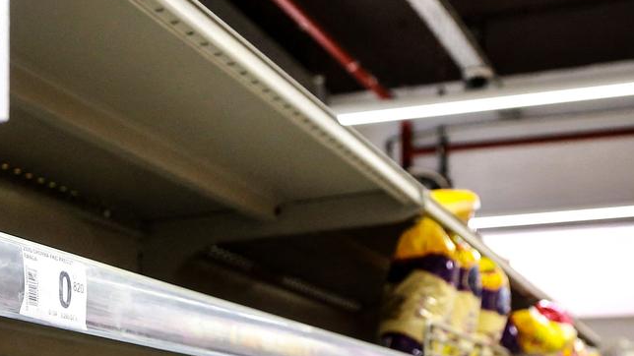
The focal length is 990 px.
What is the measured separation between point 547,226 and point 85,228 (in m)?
6.30

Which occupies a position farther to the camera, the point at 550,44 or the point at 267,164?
the point at 550,44

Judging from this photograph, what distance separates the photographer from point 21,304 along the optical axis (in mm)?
849

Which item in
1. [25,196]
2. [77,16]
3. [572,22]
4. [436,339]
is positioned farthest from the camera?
[572,22]

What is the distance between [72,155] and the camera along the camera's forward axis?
1.77m

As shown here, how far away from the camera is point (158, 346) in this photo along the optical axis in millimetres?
1064

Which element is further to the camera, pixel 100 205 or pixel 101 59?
pixel 100 205

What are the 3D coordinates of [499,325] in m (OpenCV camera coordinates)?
(0.48, 0.39, 2.59)

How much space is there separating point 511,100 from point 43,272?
4.50 m

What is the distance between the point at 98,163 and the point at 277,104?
16.9 inches

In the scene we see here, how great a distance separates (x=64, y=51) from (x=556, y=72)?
21.5 feet

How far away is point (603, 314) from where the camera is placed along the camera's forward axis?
744 cm

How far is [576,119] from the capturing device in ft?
25.9

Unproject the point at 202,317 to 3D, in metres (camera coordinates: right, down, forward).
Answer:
(-0.14, 0.16, 1.16)

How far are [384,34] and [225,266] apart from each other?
4539 mm

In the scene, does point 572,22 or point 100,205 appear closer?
point 100,205

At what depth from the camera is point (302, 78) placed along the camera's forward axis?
703cm

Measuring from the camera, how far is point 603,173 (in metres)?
7.67

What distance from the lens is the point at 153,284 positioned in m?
1.07

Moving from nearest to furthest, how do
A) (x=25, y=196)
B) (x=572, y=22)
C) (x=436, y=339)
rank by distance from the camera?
(x=25, y=196) → (x=436, y=339) → (x=572, y=22)

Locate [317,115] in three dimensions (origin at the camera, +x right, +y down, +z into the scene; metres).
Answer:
(0.00, -0.11, 1.70)

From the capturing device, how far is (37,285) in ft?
2.88

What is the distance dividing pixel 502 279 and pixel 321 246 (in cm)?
52
